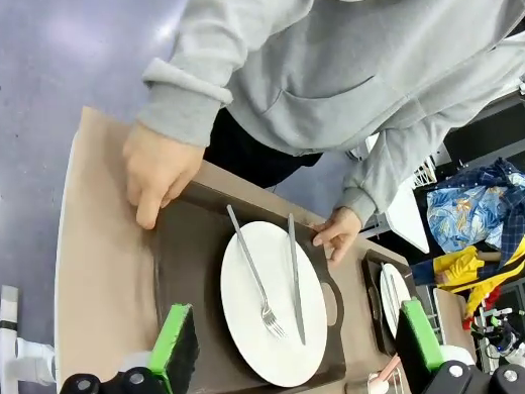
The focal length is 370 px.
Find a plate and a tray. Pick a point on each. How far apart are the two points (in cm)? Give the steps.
Plate: pixel (285, 362), depth ≈ 52.5 cm
Tray: pixel (195, 230), depth ≈ 47.8 cm
Difference across the image ≈ 23.5 cm
Depth difference = 52.5 − 47.8 = 4.7 cm
Distance = √(difference across the image² + depth difference²) = √(23.5² + 4.7²) = 24.0 cm
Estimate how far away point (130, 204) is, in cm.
40.4
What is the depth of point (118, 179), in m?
0.400
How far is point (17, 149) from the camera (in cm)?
102.6
